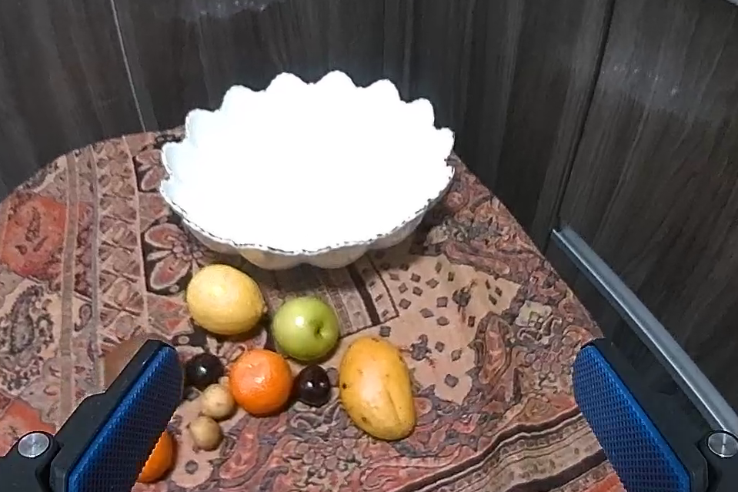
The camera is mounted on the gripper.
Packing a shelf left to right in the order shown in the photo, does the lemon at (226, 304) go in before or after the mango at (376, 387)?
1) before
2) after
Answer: 1)
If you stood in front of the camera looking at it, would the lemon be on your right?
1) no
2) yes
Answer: 2)
